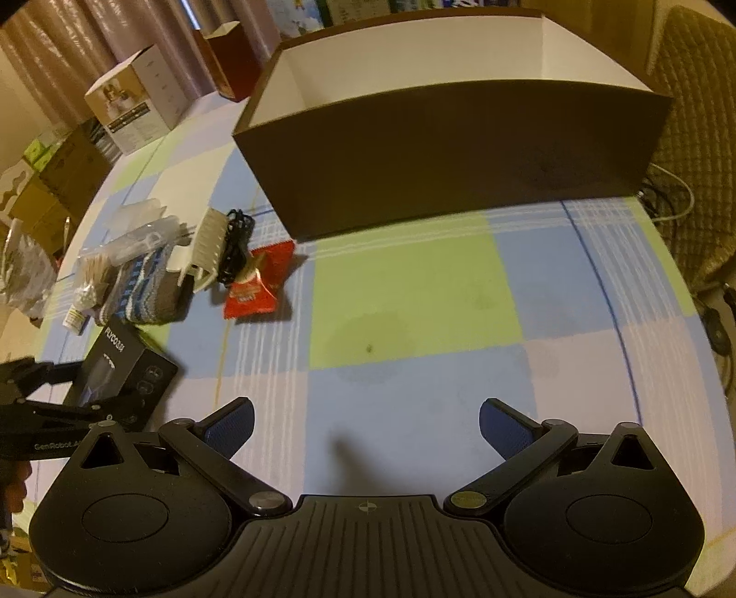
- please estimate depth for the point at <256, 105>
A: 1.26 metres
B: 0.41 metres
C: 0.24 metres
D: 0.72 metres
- C
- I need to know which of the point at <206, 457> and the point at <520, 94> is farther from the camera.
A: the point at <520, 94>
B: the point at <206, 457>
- A
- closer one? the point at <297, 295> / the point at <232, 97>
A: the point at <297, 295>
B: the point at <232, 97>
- A
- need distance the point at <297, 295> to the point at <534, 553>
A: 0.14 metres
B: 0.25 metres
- B
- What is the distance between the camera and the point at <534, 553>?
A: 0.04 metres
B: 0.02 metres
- A
